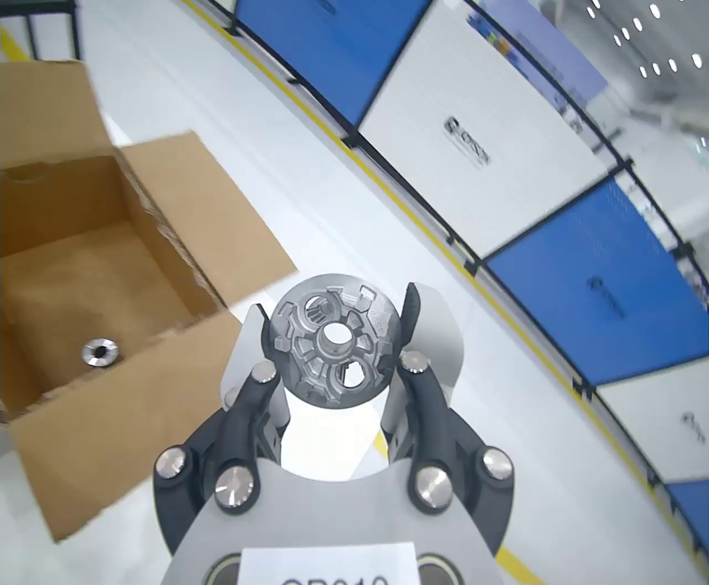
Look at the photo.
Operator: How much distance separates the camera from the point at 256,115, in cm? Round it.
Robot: approximately 182 centimeters
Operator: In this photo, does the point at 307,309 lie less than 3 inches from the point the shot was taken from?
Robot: no
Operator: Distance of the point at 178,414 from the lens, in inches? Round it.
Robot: approximately 10 inches
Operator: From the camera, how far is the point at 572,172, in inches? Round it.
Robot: approximately 62 inches
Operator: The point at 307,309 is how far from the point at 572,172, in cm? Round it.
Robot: approximately 220 centimeters
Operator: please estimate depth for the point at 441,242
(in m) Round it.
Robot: approximately 2.18 meters
